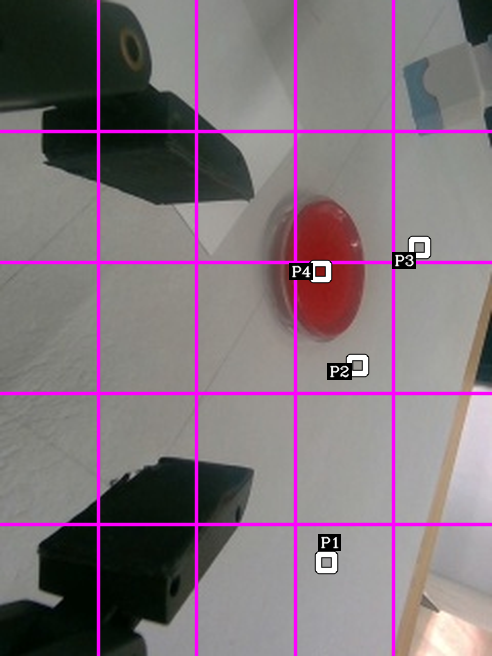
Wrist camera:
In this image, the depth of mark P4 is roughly 9.5 inches.
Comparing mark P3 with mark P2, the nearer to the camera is mark P2.
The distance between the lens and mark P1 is 11.0 inches.
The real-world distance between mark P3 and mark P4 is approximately 6.8 inches.
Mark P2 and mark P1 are 4.8 inches apart.
